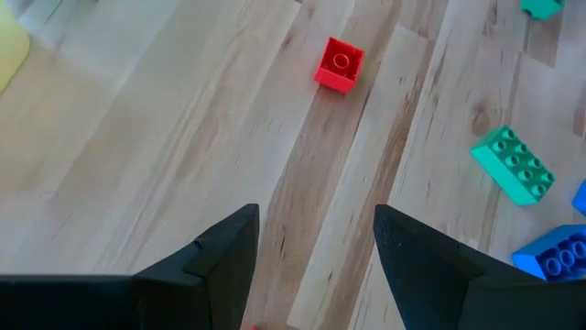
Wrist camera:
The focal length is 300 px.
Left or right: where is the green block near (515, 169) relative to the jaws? right
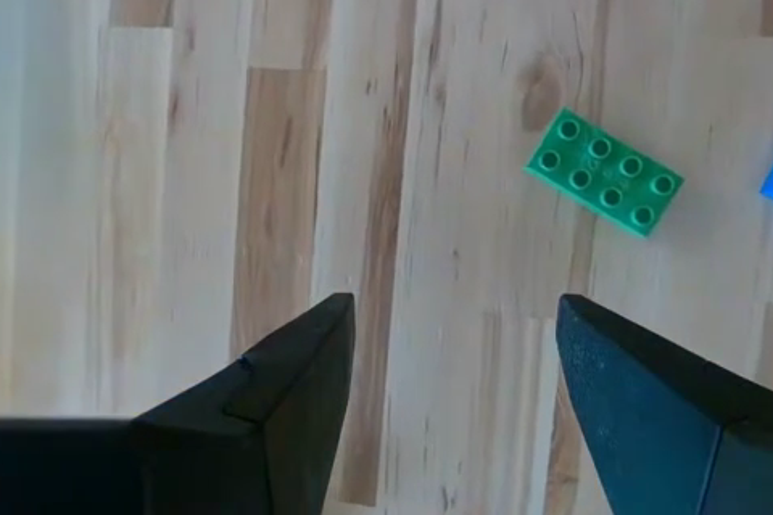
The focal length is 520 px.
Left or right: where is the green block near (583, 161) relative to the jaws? right
